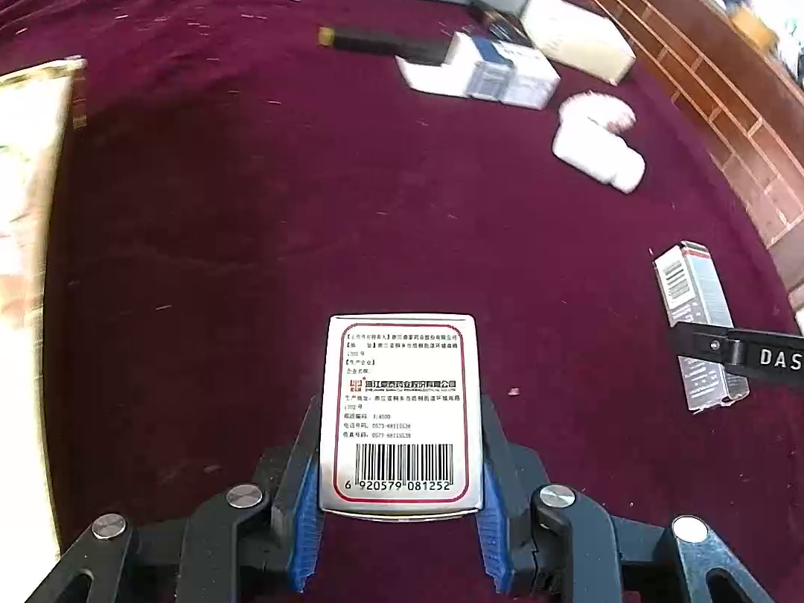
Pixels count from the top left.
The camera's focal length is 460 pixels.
Q: In the photo, is the white medicine box seen at [400, 413] right or left of the light tray seen at [21, 149]?
A: right
Q: Imagine the robot picked up the light tray seen at [21, 149] and placed it at the white medicine box seen at [400, 413]. Would it have moved the object closer to the camera or farther from the camera?
A: closer
Q: Image question: is the light tray seen at [21, 149] up or down from the white medicine box seen at [400, 413]?
A: up
Q: Would you say the white medicine box seen at [400, 413] is narrower than 0.64 inches? (yes/no)
A: No
